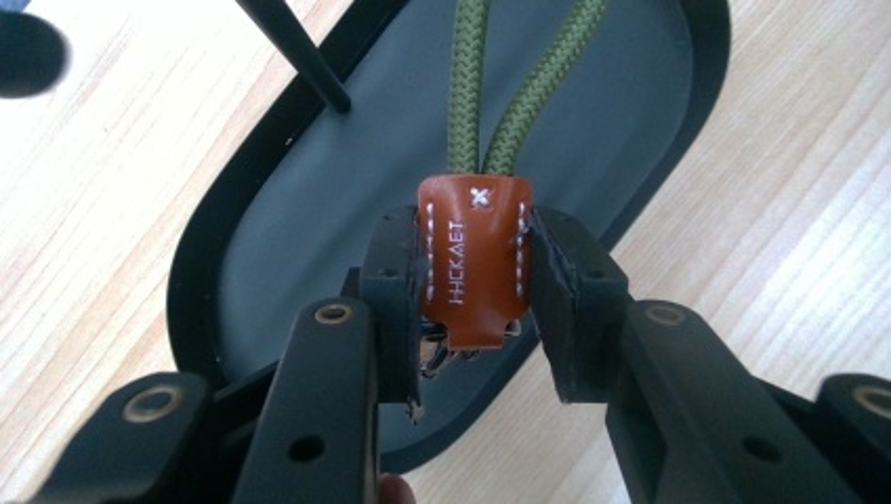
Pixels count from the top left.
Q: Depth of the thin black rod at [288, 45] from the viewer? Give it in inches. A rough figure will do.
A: The thin black rod at [288, 45] sits about 7 in away.
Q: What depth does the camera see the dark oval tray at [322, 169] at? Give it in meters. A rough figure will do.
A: 0.23 m.
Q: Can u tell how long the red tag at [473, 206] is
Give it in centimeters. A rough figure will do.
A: Estimated 4 cm.
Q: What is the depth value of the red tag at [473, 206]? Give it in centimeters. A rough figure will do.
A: I'd estimate 9 cm.
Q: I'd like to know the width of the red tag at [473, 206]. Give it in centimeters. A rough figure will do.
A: The red tag at [473, 206]: about 2 cm.
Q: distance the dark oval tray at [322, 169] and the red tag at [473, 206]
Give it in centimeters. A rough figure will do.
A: The distance is about 15 cm.
